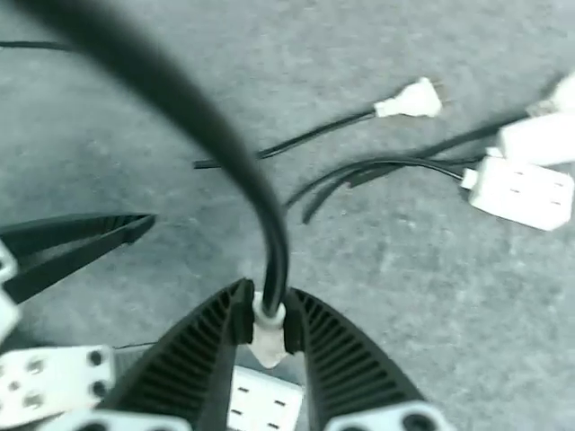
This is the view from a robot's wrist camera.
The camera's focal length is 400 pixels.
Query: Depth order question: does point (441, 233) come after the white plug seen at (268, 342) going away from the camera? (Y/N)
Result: Y
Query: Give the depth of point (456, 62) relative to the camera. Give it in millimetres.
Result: 273
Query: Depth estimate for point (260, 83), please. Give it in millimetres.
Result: 289
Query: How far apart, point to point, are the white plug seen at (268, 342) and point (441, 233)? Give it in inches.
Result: 6.2
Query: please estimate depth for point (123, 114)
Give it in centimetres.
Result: 29.9
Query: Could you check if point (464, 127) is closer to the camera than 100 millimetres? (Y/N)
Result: N
